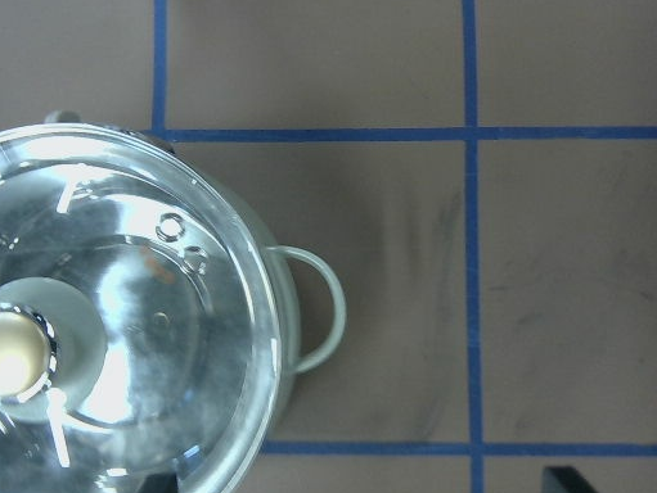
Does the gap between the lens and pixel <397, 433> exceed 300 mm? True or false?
True
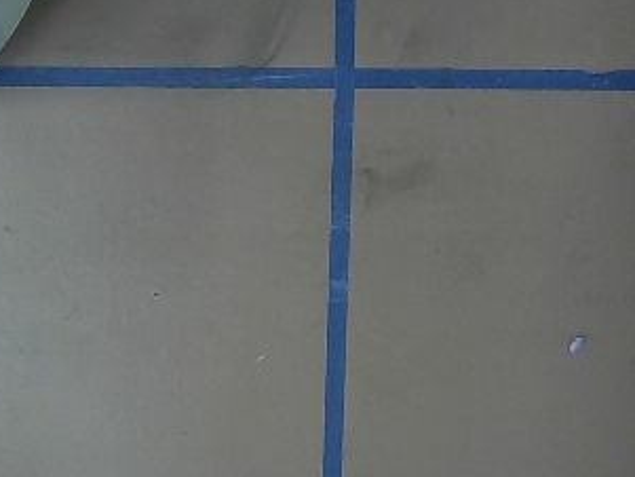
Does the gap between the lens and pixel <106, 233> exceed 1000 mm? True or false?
False
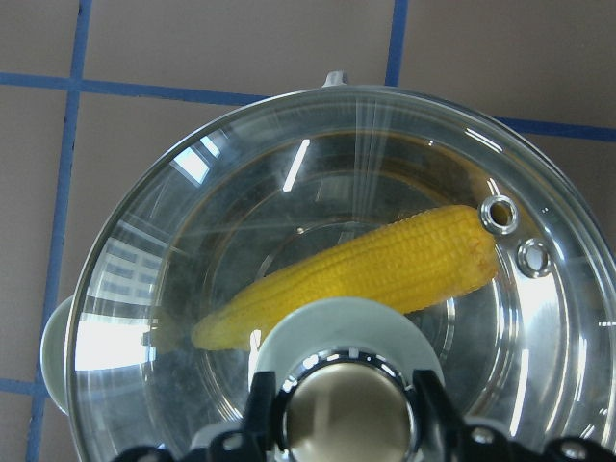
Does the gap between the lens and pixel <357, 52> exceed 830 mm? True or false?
False
